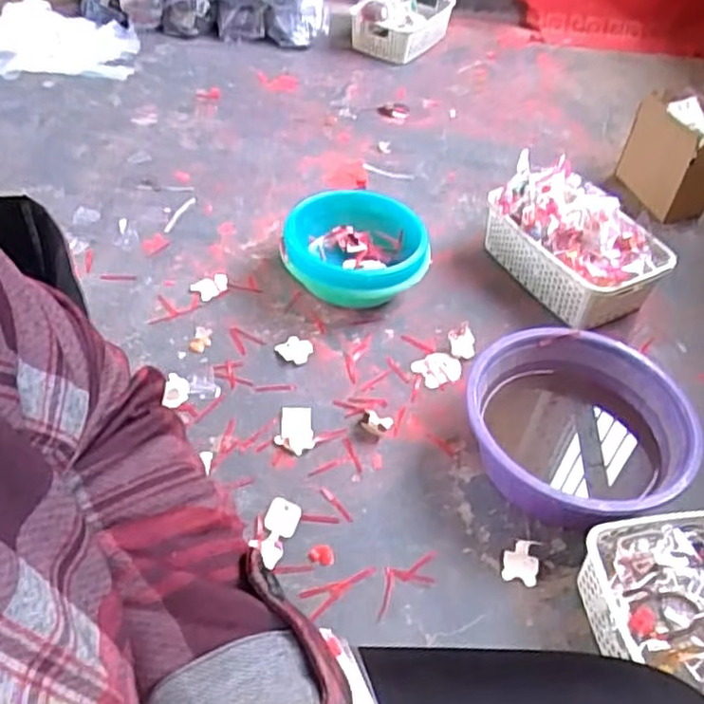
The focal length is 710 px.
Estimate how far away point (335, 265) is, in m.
1.115
